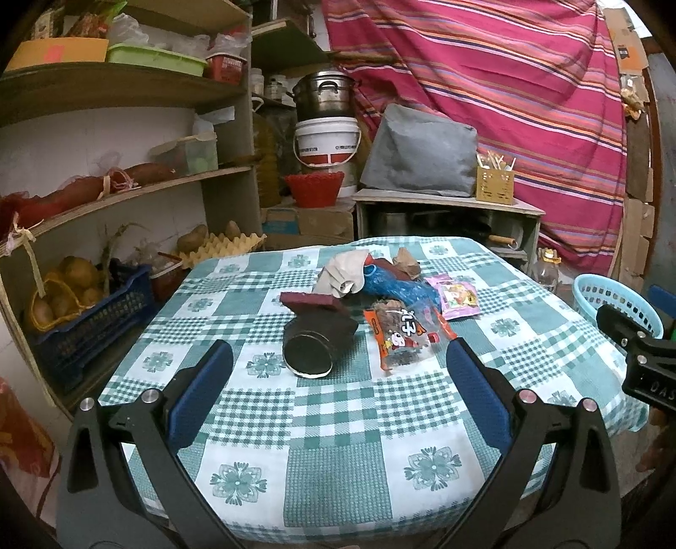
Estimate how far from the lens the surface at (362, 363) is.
It's about 28.3 cm away.
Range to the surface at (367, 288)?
Its depth is about 36.1 cm.
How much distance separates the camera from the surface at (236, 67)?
I'd estimate 63.7 cm.
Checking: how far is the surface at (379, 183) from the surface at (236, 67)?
They're about 76.9 cm apart.
